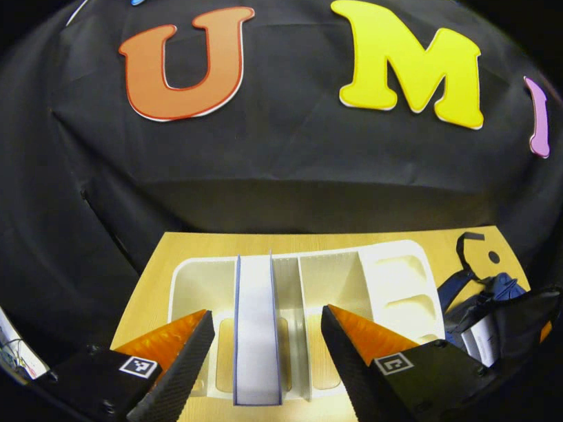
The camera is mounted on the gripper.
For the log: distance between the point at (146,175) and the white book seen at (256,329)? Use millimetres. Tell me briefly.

About 458 mm, straight-line.

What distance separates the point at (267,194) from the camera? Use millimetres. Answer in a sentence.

The point at (267,194) sits about 451 mm away.

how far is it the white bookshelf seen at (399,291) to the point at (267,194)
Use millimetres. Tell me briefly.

324 mm

